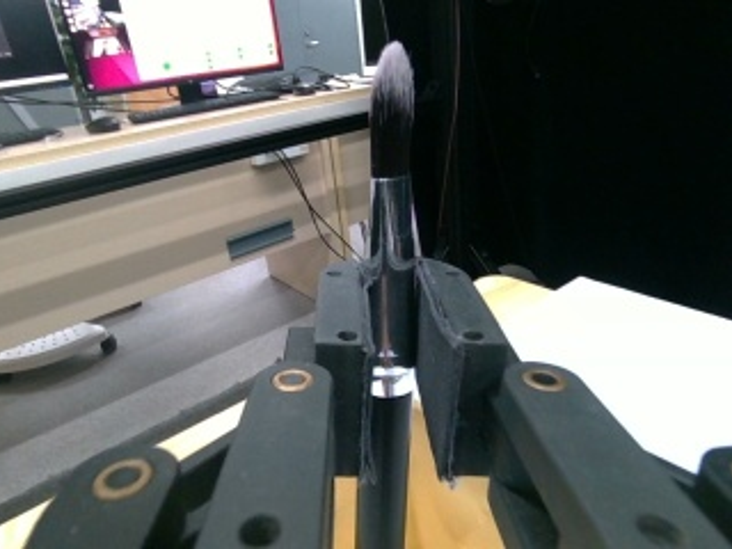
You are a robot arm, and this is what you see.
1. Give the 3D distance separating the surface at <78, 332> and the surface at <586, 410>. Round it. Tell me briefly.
Just about 180 cm.
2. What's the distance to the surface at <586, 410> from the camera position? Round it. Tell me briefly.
Its depth is about 7 cm.
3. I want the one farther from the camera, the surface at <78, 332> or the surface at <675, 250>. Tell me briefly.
The surface at <78, 332>, by depth.
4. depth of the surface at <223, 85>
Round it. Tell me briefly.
158 cm, roughly.
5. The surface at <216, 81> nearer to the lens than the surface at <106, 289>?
nope
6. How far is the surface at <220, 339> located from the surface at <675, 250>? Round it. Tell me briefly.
About 134 cm.
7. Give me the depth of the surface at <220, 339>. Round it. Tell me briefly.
Looks like 169 cm.
